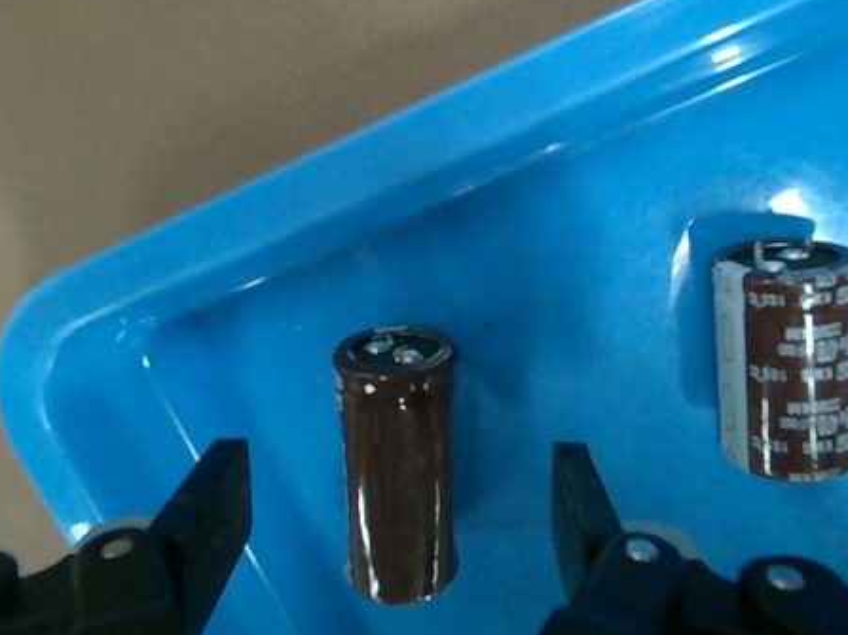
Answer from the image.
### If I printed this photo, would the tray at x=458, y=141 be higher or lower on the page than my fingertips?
The tray at x=458, y=141 is higher in the photo.

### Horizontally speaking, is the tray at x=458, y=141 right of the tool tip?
yes

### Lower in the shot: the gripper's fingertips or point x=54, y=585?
Point x=54, y=585 is lower in the shot.

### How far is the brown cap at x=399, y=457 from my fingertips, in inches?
That's about 0.4 in.

